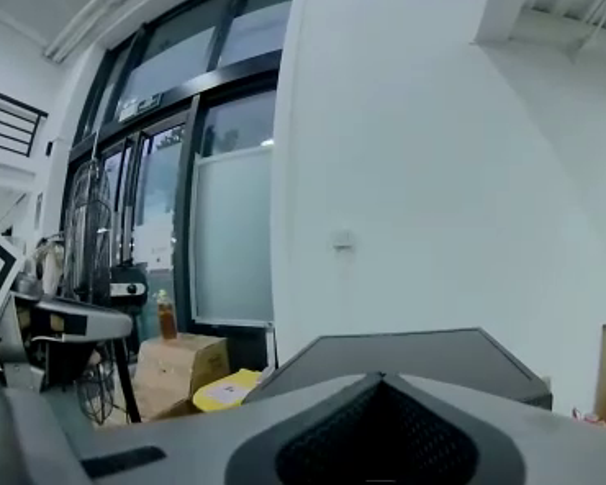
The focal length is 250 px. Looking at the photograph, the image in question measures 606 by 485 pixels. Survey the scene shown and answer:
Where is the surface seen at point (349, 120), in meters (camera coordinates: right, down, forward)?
(0.204, -0.609, 1.158)

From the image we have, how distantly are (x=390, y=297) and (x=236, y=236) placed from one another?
111.3 centimetres

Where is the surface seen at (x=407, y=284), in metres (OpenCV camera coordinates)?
(0.445, 0.183, 0.997)

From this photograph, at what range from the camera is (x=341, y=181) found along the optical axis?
114.3 centimetres

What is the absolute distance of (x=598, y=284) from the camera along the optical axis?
2.109 feet

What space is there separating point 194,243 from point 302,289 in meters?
1.07

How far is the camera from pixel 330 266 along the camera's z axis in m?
1.12

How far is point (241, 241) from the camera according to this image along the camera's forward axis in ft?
5.57

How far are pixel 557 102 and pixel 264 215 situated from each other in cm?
188.8

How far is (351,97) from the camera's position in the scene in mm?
1168

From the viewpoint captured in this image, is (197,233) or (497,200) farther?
(197,233)

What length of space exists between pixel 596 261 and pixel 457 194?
852 mm

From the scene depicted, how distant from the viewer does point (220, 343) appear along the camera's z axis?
1.44 meters

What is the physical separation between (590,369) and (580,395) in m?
0.16

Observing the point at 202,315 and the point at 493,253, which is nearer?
the point at 493,253

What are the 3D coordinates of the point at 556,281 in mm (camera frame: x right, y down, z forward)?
(1149, 174, 742)

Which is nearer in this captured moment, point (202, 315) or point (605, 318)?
point (605, 318)

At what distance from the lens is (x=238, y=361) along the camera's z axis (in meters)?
1.62

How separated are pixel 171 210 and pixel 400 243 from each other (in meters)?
1.68

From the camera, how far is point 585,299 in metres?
0.67

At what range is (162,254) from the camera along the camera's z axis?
1.88 meters
